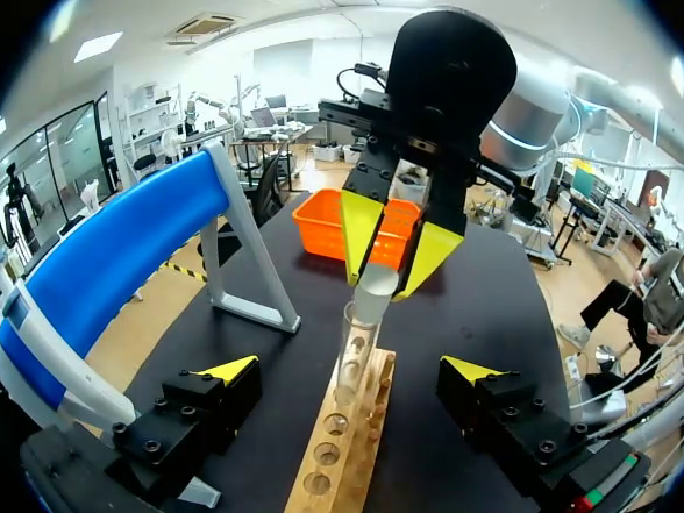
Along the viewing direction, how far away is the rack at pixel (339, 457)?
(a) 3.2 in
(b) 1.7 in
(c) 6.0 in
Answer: c
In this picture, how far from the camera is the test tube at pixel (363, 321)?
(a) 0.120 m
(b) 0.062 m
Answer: a
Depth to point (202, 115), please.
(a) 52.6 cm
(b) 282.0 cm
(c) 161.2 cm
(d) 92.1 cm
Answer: b
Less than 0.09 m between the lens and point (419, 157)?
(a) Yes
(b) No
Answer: b
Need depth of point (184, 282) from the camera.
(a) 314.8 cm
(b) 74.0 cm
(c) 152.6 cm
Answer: c
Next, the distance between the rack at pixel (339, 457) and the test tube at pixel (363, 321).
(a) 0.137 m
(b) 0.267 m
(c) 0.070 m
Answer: a
